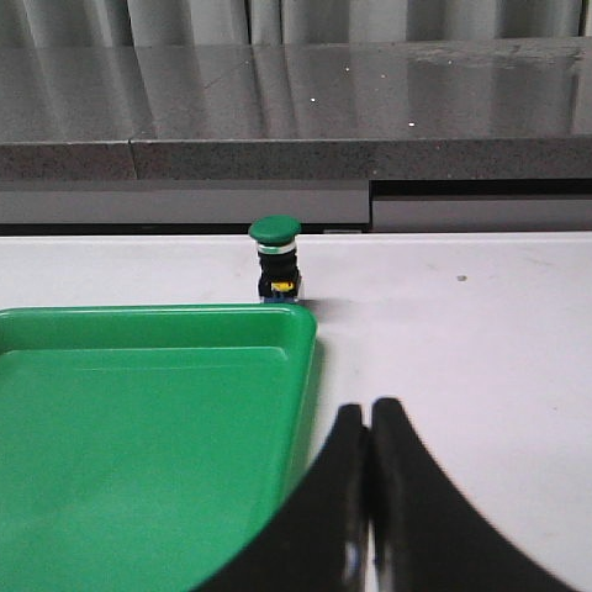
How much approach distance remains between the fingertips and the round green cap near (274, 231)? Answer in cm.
about 32.3 centimeters

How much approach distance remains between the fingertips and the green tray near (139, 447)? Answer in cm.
about 20.3 centimeters

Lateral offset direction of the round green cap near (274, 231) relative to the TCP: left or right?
left

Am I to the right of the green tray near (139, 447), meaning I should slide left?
yes

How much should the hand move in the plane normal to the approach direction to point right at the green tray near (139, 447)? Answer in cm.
left by 13.6 centimeters; down by 14.6 centimeters

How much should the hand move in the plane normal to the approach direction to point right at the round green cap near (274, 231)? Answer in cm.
left by 7.0 centimeters; down by 4.8 centimeters

